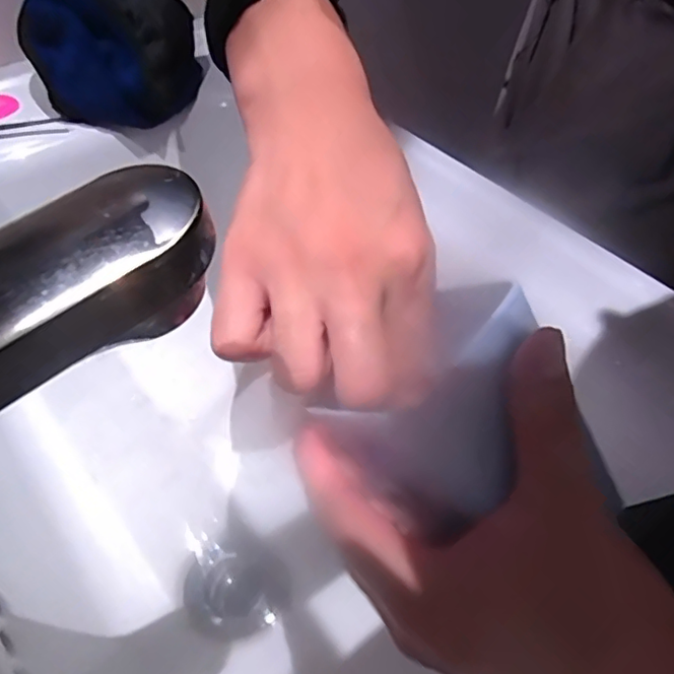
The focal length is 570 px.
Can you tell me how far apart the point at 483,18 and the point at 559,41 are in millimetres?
89

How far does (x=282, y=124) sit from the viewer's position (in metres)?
0.234

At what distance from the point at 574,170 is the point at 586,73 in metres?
0.068

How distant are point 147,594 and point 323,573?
10.4cm

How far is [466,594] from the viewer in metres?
0.174

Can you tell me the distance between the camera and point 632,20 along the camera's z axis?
383 millimetres

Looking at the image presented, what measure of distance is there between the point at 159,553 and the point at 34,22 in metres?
0.382

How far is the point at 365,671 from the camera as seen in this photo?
0.312m

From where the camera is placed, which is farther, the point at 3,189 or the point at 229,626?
the point at 3,189

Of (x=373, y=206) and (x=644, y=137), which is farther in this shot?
(x=644, y=137)

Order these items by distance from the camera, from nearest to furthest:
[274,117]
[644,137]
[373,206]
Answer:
[373,206] → [274,117] → [644,137]

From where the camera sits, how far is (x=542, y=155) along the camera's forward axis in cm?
43.6

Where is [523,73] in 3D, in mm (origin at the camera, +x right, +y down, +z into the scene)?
(148, -209, 450)

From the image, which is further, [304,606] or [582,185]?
[582,185]

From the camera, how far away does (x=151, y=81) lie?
0.421 metres

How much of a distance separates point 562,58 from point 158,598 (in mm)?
461

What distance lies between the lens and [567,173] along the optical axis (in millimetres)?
421

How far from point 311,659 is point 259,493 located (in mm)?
102

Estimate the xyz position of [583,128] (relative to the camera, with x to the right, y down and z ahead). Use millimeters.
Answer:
(179, -152, 413)

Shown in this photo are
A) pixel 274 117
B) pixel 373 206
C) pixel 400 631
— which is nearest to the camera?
pixel 400 631

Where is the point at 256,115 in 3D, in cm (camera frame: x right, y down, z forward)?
(-3.4, -9.4, 24.1)

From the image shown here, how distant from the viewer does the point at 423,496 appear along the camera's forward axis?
0.197m

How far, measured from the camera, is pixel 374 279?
7.99 inches
